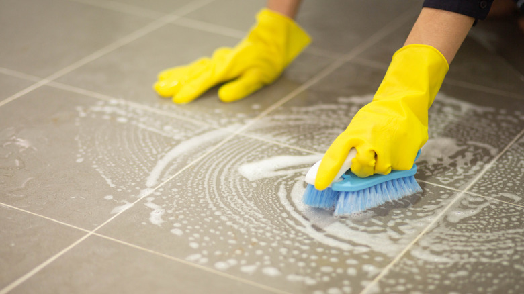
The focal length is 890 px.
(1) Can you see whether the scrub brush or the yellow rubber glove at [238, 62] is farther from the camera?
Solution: the yellow rubber glove
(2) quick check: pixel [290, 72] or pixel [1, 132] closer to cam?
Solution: pixel [1, 132]
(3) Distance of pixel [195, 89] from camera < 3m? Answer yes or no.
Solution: yes
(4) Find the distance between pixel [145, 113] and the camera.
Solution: 1.37m
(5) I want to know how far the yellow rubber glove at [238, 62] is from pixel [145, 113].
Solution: 0.18m
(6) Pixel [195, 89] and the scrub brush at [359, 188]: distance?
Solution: 0.38m
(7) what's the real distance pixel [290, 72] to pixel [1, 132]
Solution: 0.50m
